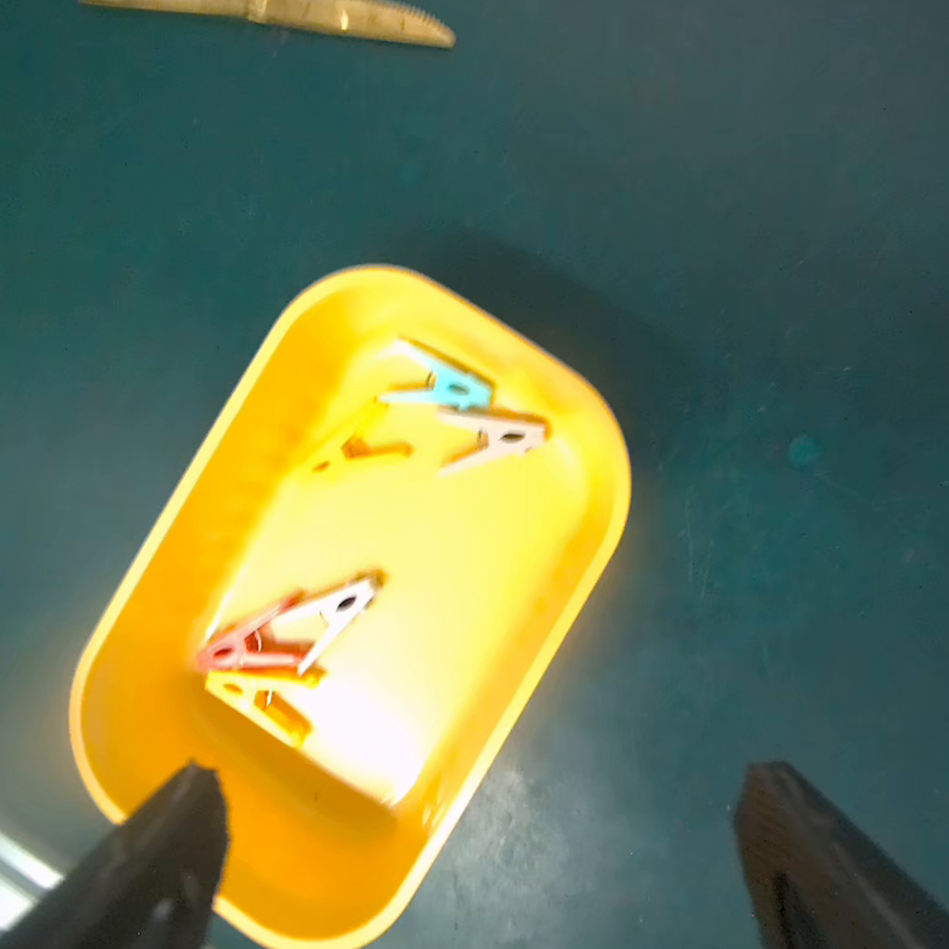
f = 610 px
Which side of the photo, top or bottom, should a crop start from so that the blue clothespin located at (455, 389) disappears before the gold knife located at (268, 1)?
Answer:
bottom
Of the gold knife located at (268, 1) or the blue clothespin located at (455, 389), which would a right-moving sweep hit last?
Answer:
the blue clothespin
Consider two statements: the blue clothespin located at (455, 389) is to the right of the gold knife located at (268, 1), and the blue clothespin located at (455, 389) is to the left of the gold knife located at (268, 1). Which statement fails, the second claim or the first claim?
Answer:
the second claim
